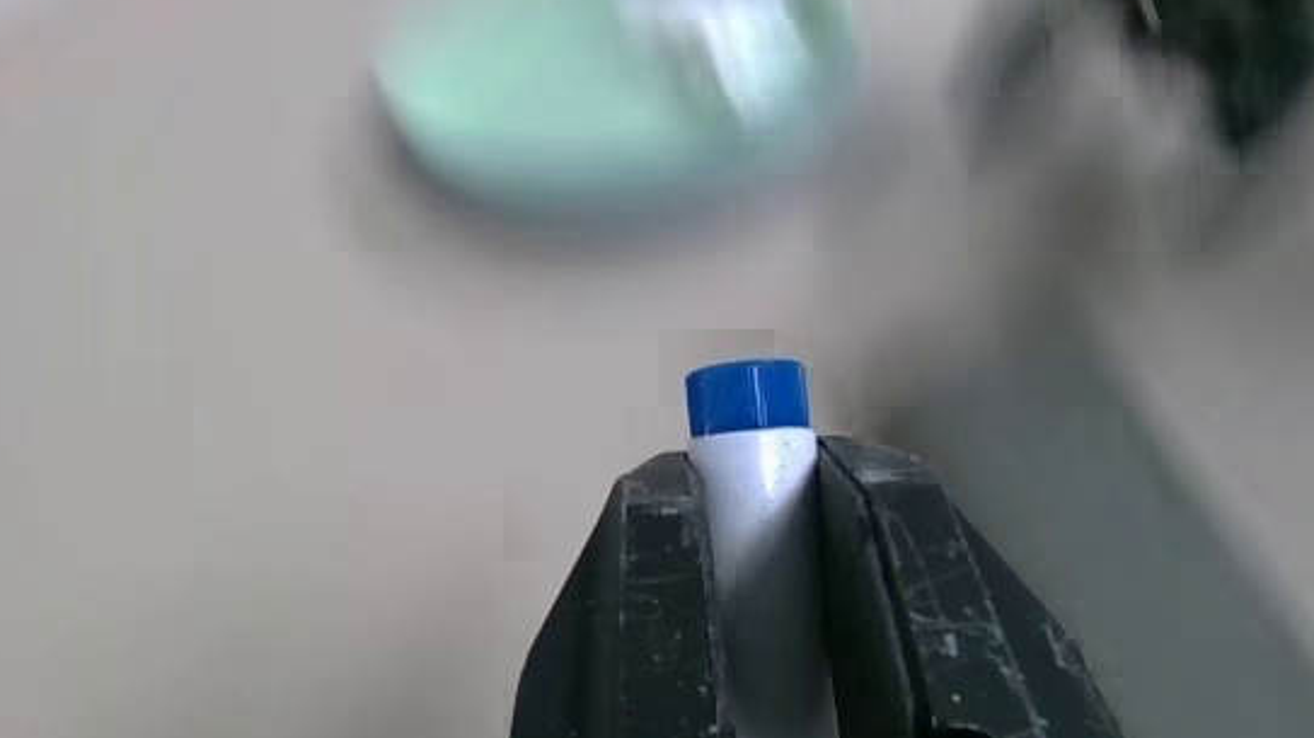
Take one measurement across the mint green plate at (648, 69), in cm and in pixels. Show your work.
Physical span ≈ 18.5 cm
Edges: (384, 103), (853, 44)
Span in pixels = √((853 − 384)² + (103 − 44)²) = 473 px
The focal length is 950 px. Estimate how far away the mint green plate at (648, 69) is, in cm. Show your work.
Distance = focal length × physical span ÷ span in pixels = 950 × 18.5 ÷ 473 = 37.2 cm
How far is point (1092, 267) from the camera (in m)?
0.290
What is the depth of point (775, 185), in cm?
33.1
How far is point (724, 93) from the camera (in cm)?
35.7
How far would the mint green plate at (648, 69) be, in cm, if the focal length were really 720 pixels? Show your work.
Distance = focal length × physical span ÷ span in pixels = 720 × 18.5 ÷ 473 = 28.2 cm
